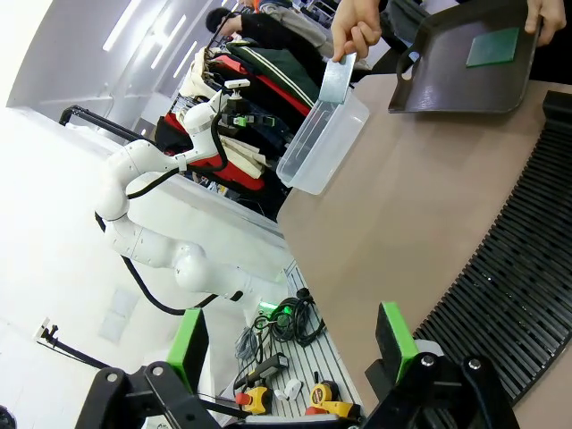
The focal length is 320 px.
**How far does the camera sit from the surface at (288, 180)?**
37.5 inches

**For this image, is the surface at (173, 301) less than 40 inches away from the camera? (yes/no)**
no

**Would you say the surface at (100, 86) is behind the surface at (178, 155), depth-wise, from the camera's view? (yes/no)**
yes

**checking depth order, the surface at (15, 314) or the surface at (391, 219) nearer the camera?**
the surface at (391, 219)

